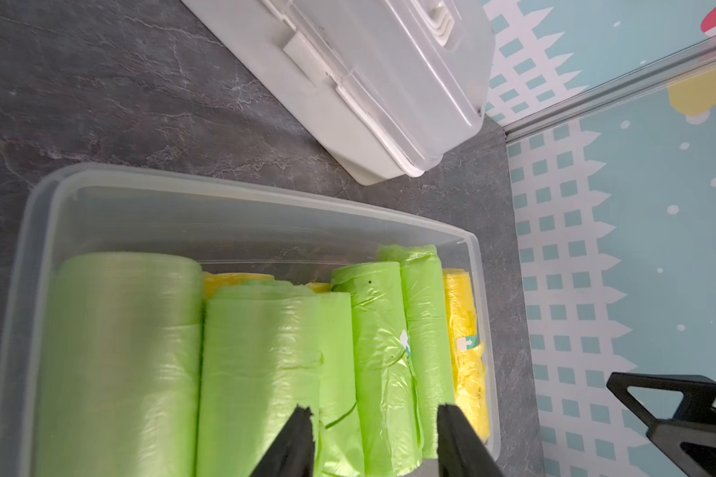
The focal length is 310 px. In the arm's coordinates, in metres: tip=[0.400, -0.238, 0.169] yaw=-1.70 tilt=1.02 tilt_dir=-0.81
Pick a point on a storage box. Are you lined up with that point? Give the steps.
Storage box: at (97, 207)
Where the gripper would land if it went straight down: (199, 382)
Error right in the picture ~ -0.070 m
Error up in the picture ~ 0.068 m
Picture right, in the arm's axes = (cos(yaw), sin(yaw)) = (cos(-1.70), sin(-1.70)) = (-0.129, -0.992)
Picture up, in the arm's axes = (-sin(yaw), cos(yaw)) = (0.992, -0.129)
Move = error right * picture right + error up * picture up = -0.070 * (-0.129, -0.992) + 0.068 * (0.992, -0.129) = (0.076, 0.061) m
Goal = tip + move = (0.400, -0.238) + (0.076, 0.061) = (0.476, -0.177) m
Length of the move = sqrt(0.076**2 + 0.061**2) = 0.097 m
Lined up (within 0.02 m)? 0.097 >= 0.02, so no
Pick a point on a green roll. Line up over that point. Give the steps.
Green roll: at (116, 418)
Where the gripper would land if it went straight down: (199, 382)
Error right in the picture ~ -0.055 m
Error up in the picture ~ 0.002 m
Picture right, in the arm's axes = (cos(yaw), sin(yaw)) = (cos(-1.70), sin(-1.70)) = (-0.129, -0.992)
Picture up, in the arm's axes = (-sin(yaw), cos(yaw)) = (0.992, -0.129)
Move = error right * picture right + error up * picture up = -0.055 * (-0.129, -0.992) + 0.002 * (0.992, -0.129) = (0.009, 0.054) m
Goal = tip + move = (0.400, -0.238) + (0.009, 0.054) = (0.409, -0.184) m
Length of the move = sqrt(0.009**2 + 0.054**2) = 0.055 m
Lined up before moving (within 0.02 m)? 0.055 >= 0.02, so no
